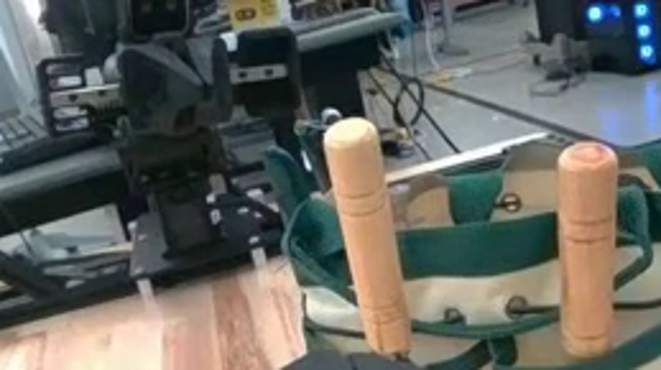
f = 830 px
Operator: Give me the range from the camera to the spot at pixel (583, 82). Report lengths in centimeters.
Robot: 482.6
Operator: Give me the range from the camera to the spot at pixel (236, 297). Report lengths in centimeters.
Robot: 68.4
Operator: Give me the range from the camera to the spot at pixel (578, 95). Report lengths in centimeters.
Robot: 454.4
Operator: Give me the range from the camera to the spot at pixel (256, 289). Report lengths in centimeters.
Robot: 68.7
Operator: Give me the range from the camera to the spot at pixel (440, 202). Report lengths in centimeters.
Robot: 37.7
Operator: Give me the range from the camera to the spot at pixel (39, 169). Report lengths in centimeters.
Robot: 108.8
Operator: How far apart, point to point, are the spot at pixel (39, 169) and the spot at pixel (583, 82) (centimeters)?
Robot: 418.6
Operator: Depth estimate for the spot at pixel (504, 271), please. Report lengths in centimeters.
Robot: 30.2
